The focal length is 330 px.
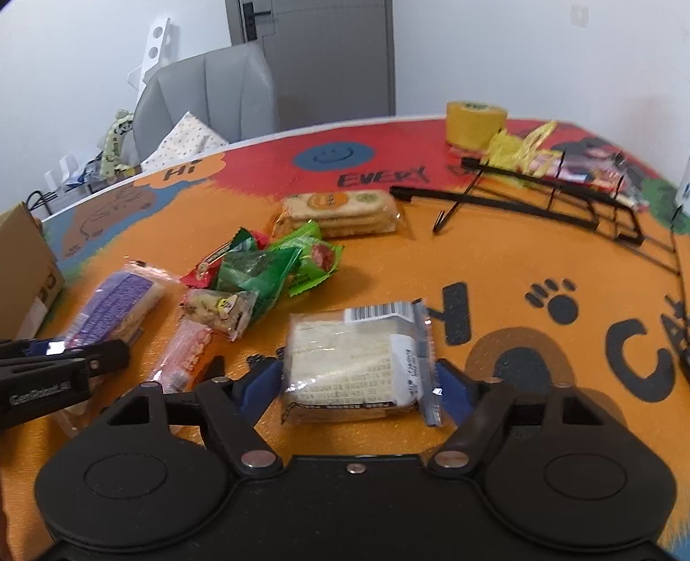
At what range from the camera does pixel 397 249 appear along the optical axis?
0.24 m

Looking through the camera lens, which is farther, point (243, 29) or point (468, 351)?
point (243, 29)

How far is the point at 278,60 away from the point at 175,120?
3.148 ft

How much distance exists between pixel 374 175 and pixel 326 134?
157 millimetres

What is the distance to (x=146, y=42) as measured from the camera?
1173 mm

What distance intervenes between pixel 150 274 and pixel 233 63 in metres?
0.88

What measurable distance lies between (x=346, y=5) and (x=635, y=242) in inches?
72.50

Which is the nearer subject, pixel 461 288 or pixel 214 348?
pixel 214 348

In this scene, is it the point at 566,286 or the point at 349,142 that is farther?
the point at 349,142

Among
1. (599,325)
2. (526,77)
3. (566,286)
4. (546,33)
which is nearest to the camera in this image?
(599,325)

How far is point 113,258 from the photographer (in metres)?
0.27

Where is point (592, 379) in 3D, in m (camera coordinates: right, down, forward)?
(0.141, 0.056, 0.143)

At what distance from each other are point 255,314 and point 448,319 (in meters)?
0.11

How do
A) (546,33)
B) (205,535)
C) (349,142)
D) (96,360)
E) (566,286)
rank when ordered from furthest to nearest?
(546,33), (349,142), (566,286), (96,360), (205,535)

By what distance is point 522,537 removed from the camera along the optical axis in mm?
33

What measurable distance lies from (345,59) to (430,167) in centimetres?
165.0

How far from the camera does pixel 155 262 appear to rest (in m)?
0.26

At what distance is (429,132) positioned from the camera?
0.42 m

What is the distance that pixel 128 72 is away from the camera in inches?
49.22

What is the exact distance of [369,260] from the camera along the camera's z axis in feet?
0.76

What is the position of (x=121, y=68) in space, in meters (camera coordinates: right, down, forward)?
(-1.247, -1.175, 1.221)

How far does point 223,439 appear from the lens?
0.203 feet

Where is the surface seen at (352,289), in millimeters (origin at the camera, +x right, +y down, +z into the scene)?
(5, 6, 212)
